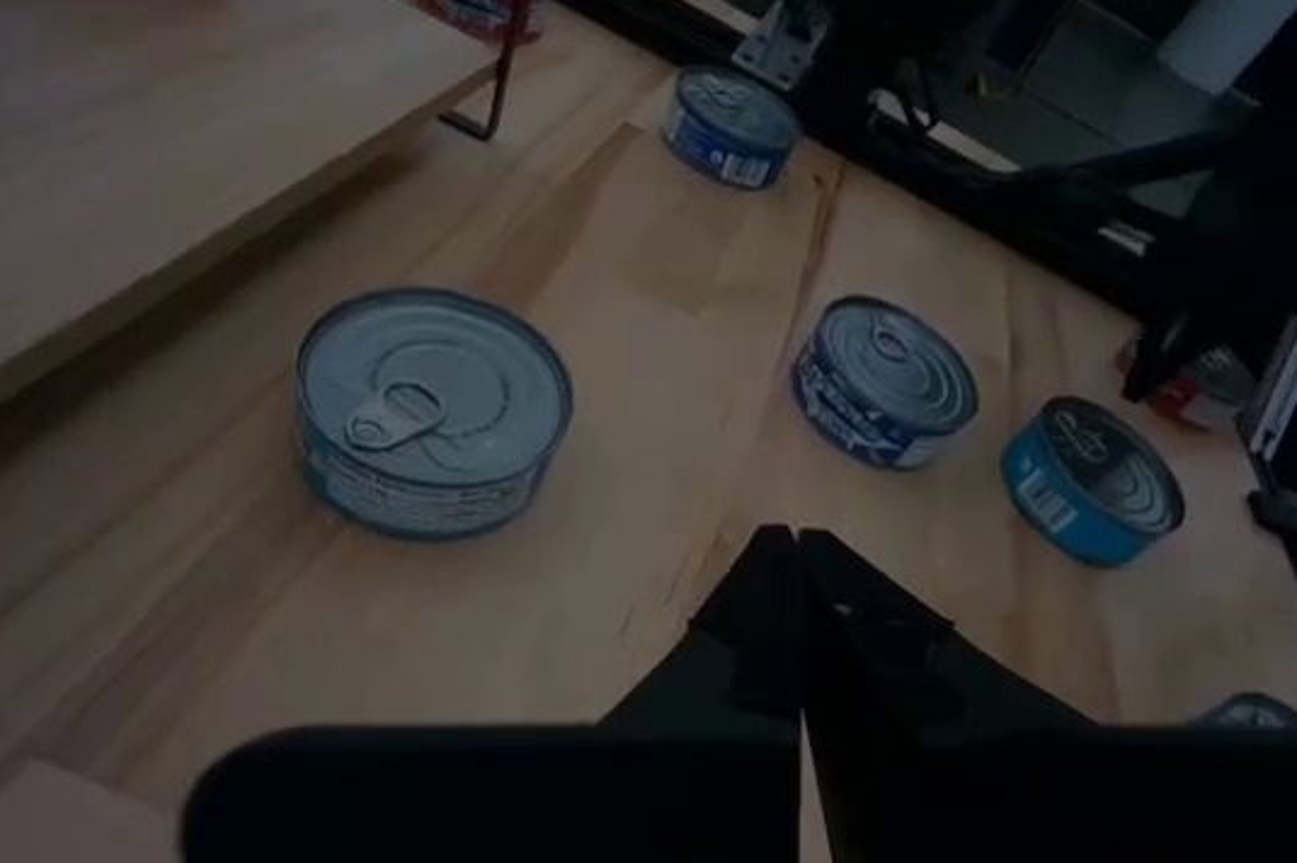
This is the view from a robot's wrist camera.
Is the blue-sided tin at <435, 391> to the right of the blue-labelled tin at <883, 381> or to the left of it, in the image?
left

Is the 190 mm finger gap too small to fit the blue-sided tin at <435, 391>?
no

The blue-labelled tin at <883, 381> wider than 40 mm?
yes

